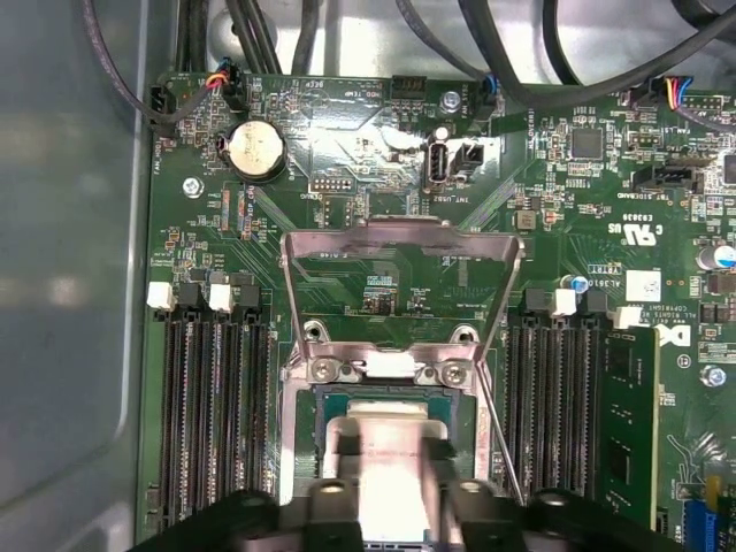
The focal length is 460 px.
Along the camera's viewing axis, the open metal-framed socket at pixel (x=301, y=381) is 167 mm out.
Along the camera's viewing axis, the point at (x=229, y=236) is 171 mm out.
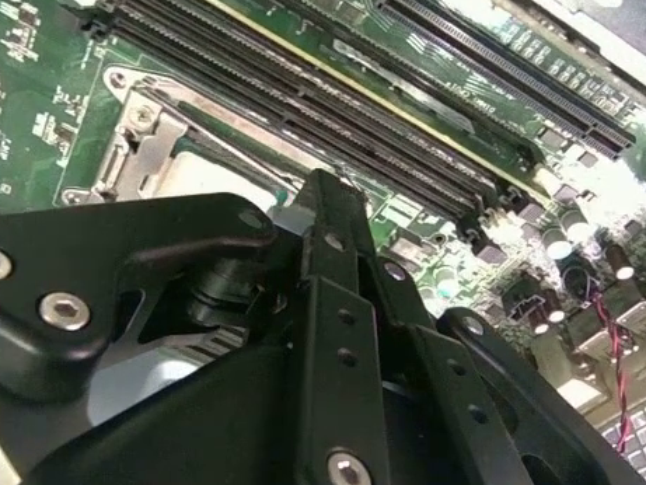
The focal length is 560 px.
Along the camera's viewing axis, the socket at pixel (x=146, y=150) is 188 mm out.
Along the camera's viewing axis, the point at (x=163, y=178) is 194 mm out.
